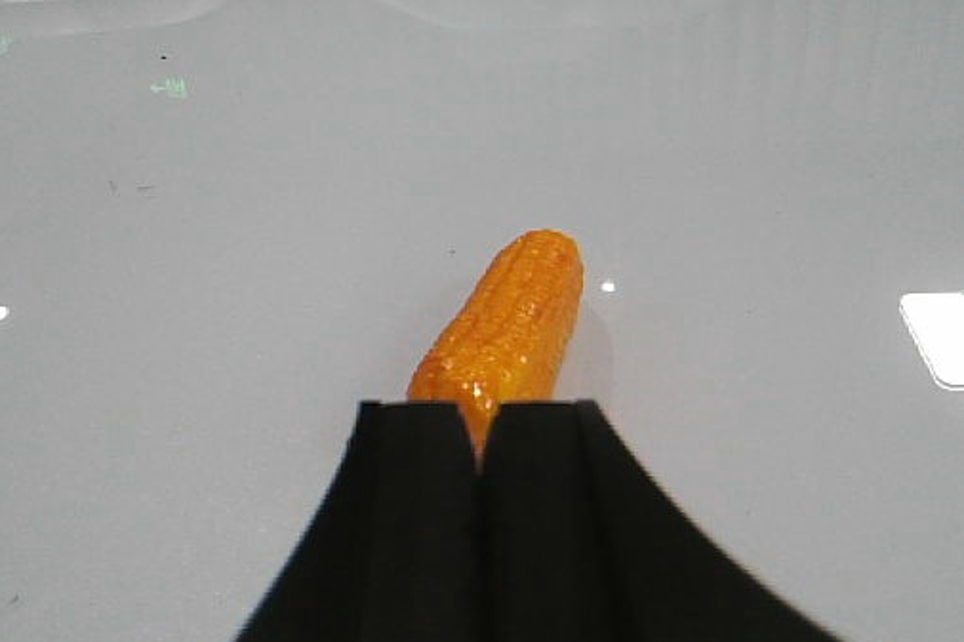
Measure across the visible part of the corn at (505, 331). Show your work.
Real size ≈ 4.3 cm
Endpoints: (465, 303), (558, 369)
Size in pixels = sqrt((558 - 465)^2 + (369 - 303)^2) = 114 px
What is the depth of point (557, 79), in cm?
62.9
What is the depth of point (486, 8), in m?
0.762
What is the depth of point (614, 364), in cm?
37.9
